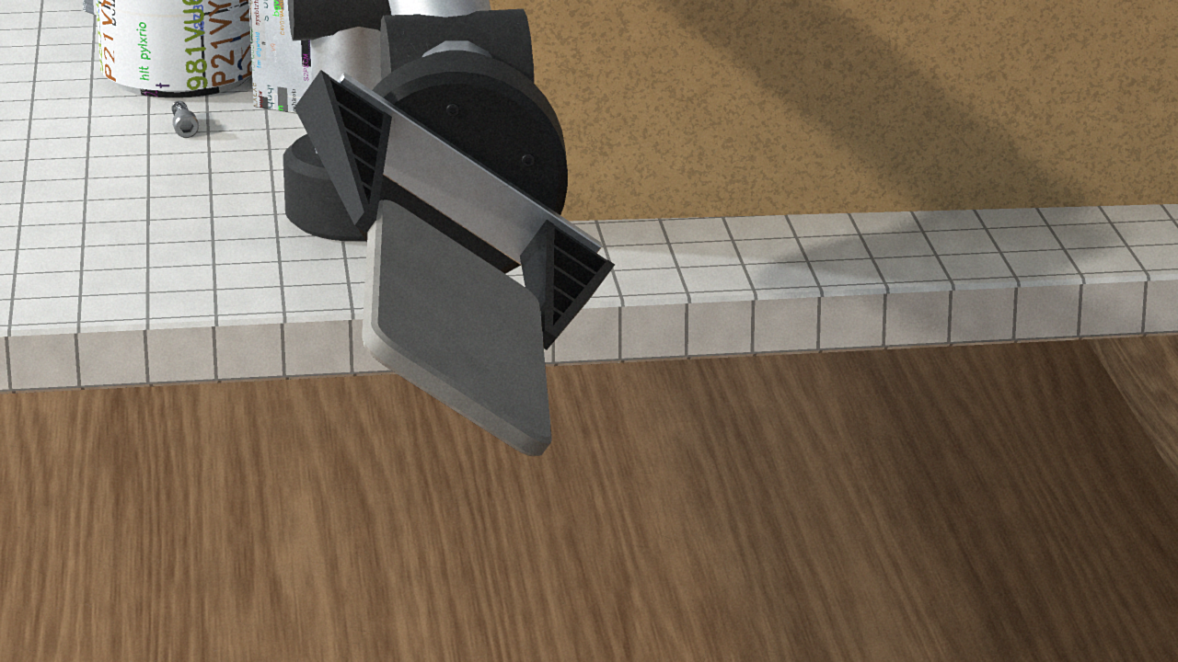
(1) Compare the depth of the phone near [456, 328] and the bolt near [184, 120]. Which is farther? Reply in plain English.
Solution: Probably the bolt.
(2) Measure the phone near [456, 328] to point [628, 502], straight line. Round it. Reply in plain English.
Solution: That's roughly 166 cm.
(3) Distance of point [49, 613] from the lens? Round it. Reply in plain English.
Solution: I'd estimate 257 cm.
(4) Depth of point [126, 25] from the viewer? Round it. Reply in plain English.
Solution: Around 173 cm.
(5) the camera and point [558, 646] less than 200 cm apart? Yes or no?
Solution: no
